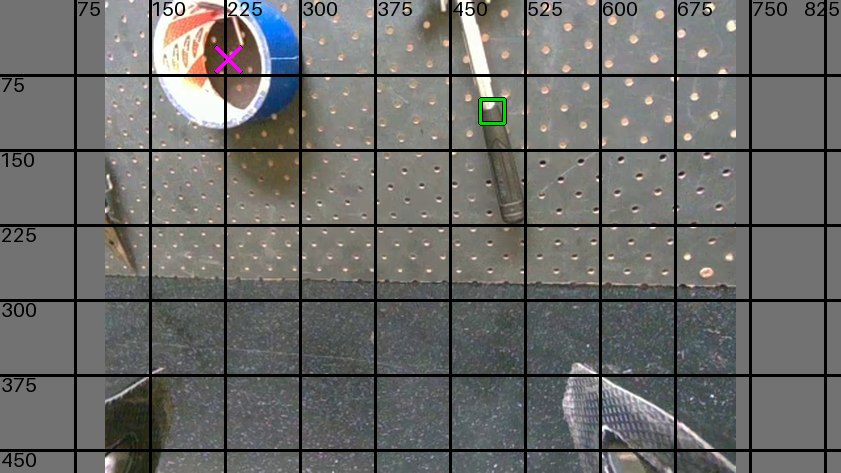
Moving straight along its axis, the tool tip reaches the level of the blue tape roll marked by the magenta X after 29.3 cm.
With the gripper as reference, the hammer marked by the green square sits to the right.
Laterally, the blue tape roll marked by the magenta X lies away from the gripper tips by 11.7 cm left.
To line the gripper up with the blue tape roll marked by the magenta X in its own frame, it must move 3.9 cm up.
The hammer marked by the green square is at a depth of 30.4 cm.
